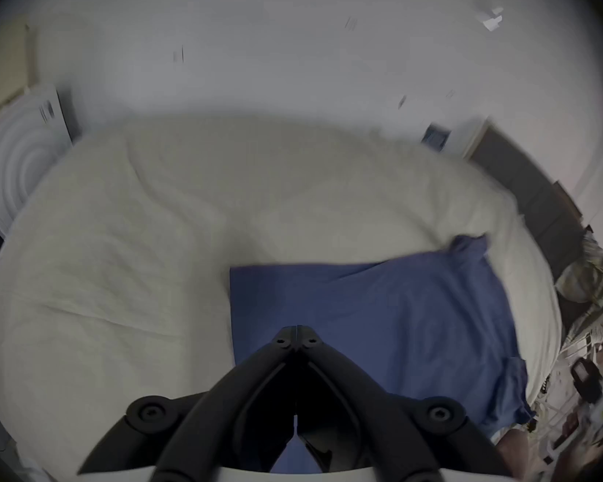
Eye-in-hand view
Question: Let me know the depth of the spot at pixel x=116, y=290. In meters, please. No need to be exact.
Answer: 0.22

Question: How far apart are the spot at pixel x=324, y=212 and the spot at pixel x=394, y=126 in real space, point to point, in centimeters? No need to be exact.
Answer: 81

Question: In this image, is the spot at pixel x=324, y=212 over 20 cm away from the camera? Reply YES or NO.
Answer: YES

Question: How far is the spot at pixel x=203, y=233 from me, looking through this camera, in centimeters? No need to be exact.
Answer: 31

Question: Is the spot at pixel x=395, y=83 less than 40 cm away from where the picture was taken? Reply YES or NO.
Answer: NO

